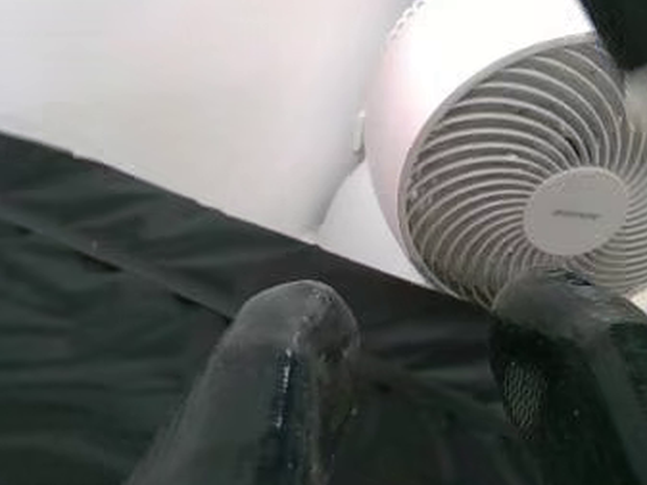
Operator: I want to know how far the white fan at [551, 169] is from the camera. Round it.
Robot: About 20 inches from the camera.
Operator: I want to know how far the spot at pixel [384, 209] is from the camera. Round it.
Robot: About 22 inches from the camera.
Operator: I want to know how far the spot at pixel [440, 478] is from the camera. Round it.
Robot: About 16 inches from the camera.
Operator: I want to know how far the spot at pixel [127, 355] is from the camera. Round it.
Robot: About 18 inches from the camera.
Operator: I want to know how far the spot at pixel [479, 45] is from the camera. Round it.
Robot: About 20 inches from the camera.
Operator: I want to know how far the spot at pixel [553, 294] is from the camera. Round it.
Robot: About 3 inches from the camera.
